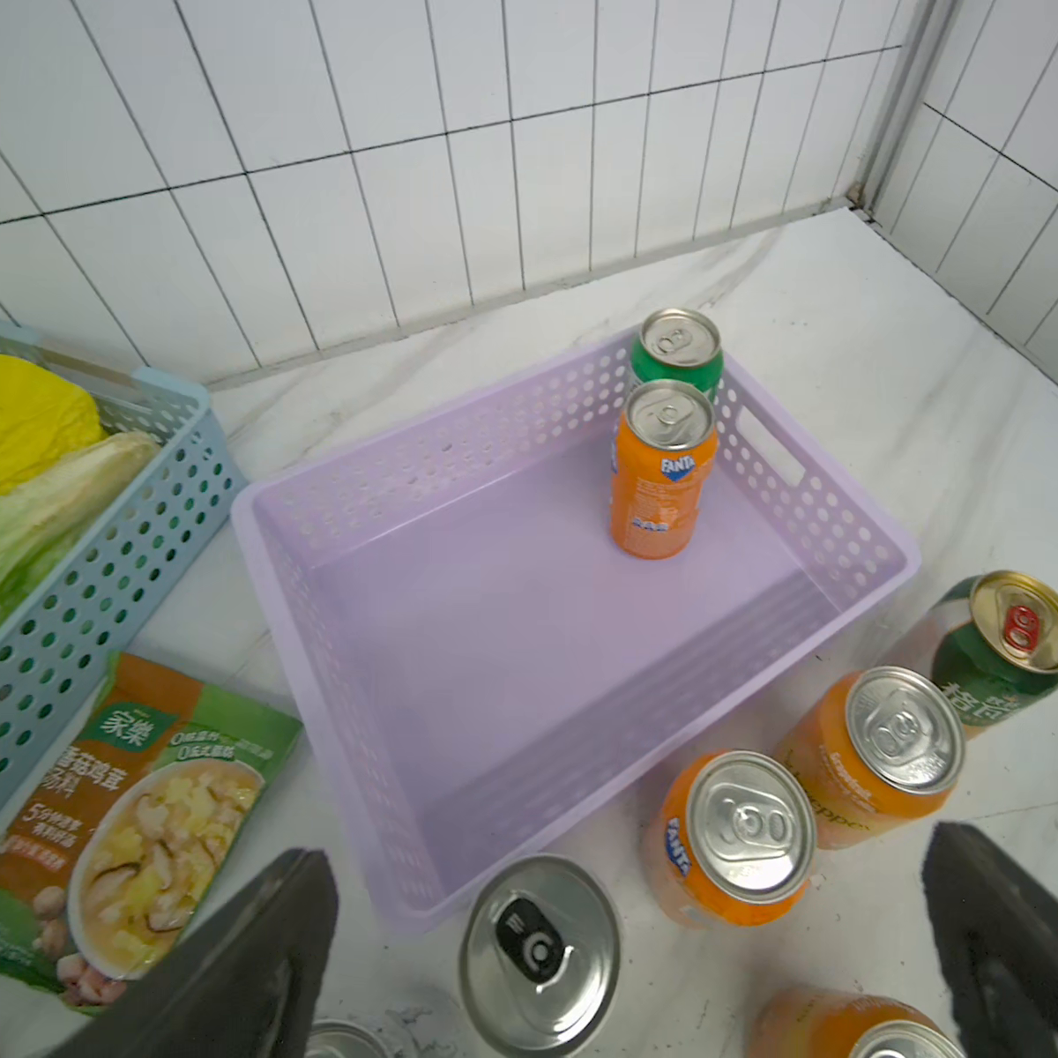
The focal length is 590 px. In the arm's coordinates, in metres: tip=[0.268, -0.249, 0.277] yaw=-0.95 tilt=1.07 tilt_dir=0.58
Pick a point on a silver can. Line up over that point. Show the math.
Silver can: pixel (540, 943)
Going straight down, the gripper lands at: (567, 916)
Gap right in the picture ≈ -0.008 m
Gap up in the picture ≈ -0.006 m
Picture right, in the arm's axes = (cos(yaw), sin(yaw)) = (cos(-0.95), sin(-0.95)) = (0.582, -0.813)
Picture up, in the arm's axes = (-sin(yaw), cos(yaw)) = (0.813, 0.582)
Move = gap right · picture right + gap up · picture up = -0.008 · (0.582, -0.813) + (-0.006) · (0.813, 0.582) = (-0.010, 0.003) m
Target = tip + move = (0.268, -0.249) + (-0.010, 0.003) = (0.258, -0.246) m
Distance to move = √((-0.010)² + 0.003²) = 0.010 m
Lined up before the move (within 0.02 m)? 0.010 < 0.02, so yes
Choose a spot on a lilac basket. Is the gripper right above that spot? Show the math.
Lilac basket: pixel (819, 513)
Going straight down, the gripper lands at: (567, 916)
Gap right in the picture ≈ 0.167 m
Gap up in the picture ≈ 0.222 m
Picture right, in the arm's axes = (cos(yaw), sin(yaw)) = (cos(-0.95), sin(-0.95)) = (0.582, -0.813)
Picture up, in the arm's axes = (-sin(yaw), cos(yaw)) = (0.813, 0.582)
Move = gap right · picture right + gap up · picture up = 0.167 · (0.582, -0.813) + 0.222 · (0.813, 0.582) = (0.278, -0.007) m
Target = tip + move = (0.268, -0.249) + (0.278, -0.007) = (0.546, -0.256) m
Distance to move = √(0.278² + (-0.007)²) = 0.278 m
Lined up (within 0.02 m)? 0.278 ≥ 0.02, so no
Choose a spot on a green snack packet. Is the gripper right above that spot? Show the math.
Green snack packet: pixel (131, 815)
Going straight down, the gripper lands at: (567, 916)
Gap right in the picture ≈ -0.233 m
Gap up in the picture ≈ 0.051 m
Picture right, in the arm's axes = (cos(yaw), sin(yaw)) = (cos(-0.95), sin(-0.95)) = (0.582, -0.813)
Picture up, in the arm's axes = (-sin(yaw), cos(yaw)) = (0.813, 0.582)
Move = gap right · picture right + gap up · picture up = -0.233 · (0.582, -0.813) + 0.051 · (0.813, 0.582) = (-0.094, 0.219) m
Target = tip + move = (0.268, -0.249) + (-0.094, 0.219) = (0.174, -0.030) m
Distance to move = √((-0.094)² + 0.219²) = 0.238 m
Lined up (within 0.02 m)? 0.238 ≥ 0.02, so no
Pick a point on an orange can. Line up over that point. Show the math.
Orange can: pixel (662, 475)
Going straight down, the gripper lands at: (567, 916)
Gap right in the picture ≈ 0.054 m
Gap up in the picture ≈ 0.213 m
Picture right, in the arm's axes = (cos(yaw), sin(yaw)) = (cos(-0.95), sin(-0.95)) = (0.582, -0.813)
Picture up, in the arm's axes = (-sin(yaw), cos(yaw)) = (0.813, 0.582)
Move = gap right · picture right + gap up · picture up = 0.054 · (0.582, -0.813) + 0.213 · (0.813, 0.582) = (0.205, 0.080) m
Target = tip + move = (0.268, -0.249) + (0.205, 0.080) = (0.473, -0.169) m
Distance to move = √(0.205² + 0.080²) = 0.220 m
Lined up before the move (within 0.02 m)? 0.220 ≥ 0.02, so no
